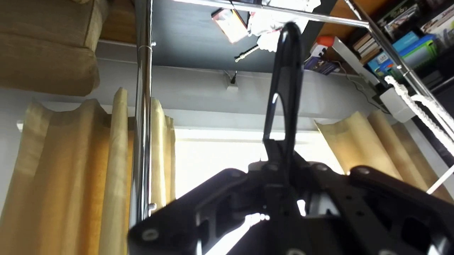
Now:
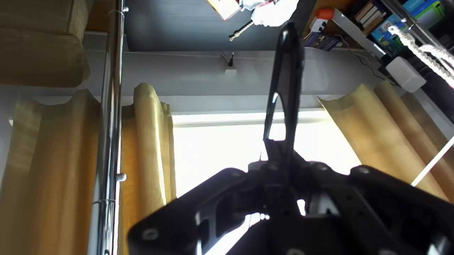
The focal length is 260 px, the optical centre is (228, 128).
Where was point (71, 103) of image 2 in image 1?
[79, 111]
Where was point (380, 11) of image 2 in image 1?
[377, 44]
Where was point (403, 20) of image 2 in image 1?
[399, 66]
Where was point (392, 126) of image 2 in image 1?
[382, 154]
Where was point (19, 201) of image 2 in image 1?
[23, 206]
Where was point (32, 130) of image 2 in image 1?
[39, 135]
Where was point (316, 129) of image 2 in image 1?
[311, 151]
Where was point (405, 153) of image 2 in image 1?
hidden
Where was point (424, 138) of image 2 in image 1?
[412, 168]
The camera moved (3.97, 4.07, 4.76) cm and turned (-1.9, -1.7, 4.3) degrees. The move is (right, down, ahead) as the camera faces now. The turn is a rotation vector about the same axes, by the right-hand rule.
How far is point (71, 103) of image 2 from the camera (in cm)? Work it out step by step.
Same point in image 1: (79, 111)
Lens distortion: small
Without the rotation = (79, 111) rotated by (1.9, 1.7, -4.3) degrees = (88, 113)
Disparity in x = 88 - 71 = 17 px
Pixels from centre = 88 - 228 = -140 px
Depth = (focal length · move right - pixels from centre · move ahead) / disparity = (260 · 3.97 - (-140) · 4.76) / 17 = (1032.2 - (-666.4)) / 17 = 1698.6 / 17 = 99.9 cm
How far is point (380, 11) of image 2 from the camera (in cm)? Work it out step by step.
Same point in image 1: (377, 44)
Lens distortion: small
Without the rotation = (377, 44) rotated by (1.9, 1.7, -4.3) degrees = (382, 21)
Disparity in y = 21 - 11 = 10 px
Pixels from centre = 21 - 128 = -107 px
Depth = (focal length · move down - pixels from centre · move ahead) / disparity = (260 · 4.07 - (-107) · 4.76) / 10 = (1058.2 - (-509.32)) / 10 = 1567.52 / 10 = 156.8 cm
